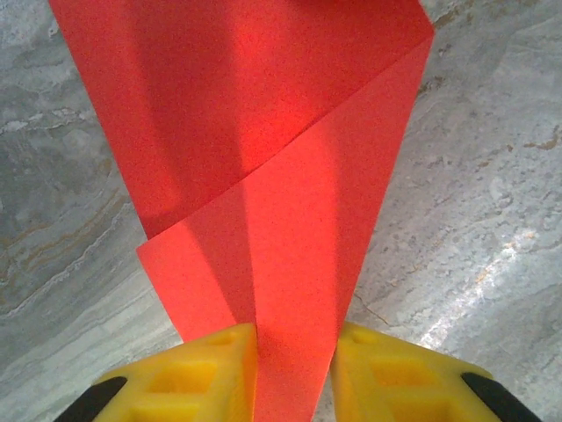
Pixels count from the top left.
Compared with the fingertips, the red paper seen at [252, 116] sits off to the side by one centimetre left.
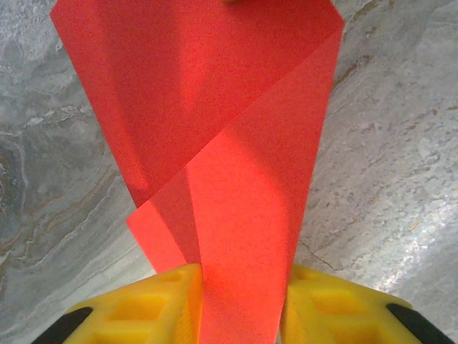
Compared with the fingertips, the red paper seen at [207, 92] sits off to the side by one centimetre left.
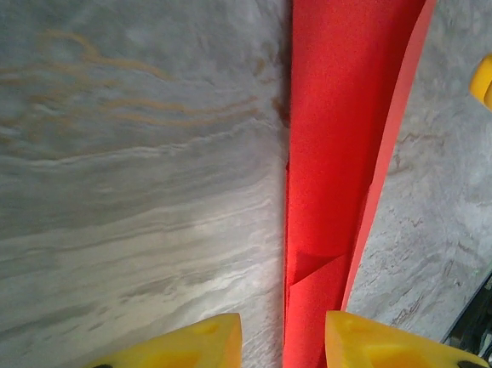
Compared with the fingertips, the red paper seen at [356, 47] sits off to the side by three centimetres right.
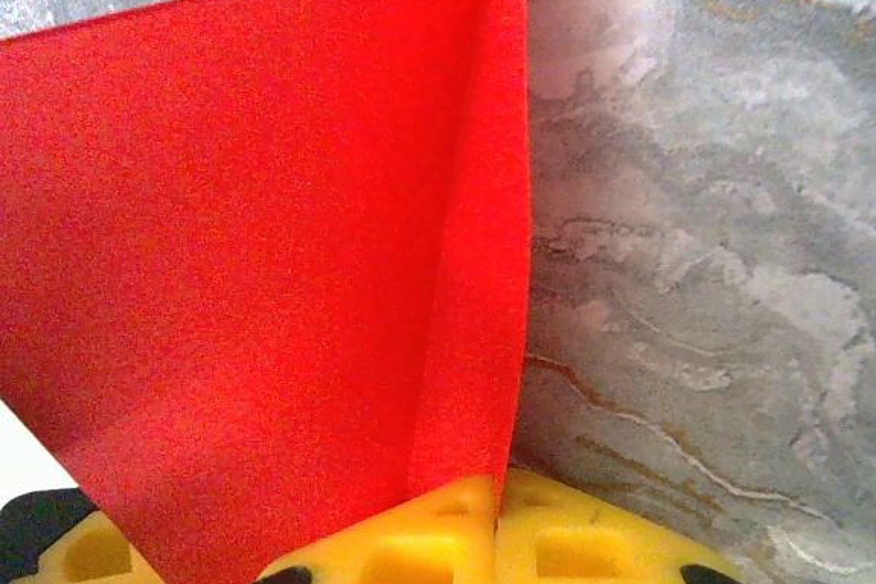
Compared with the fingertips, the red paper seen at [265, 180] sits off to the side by three centimetres left.
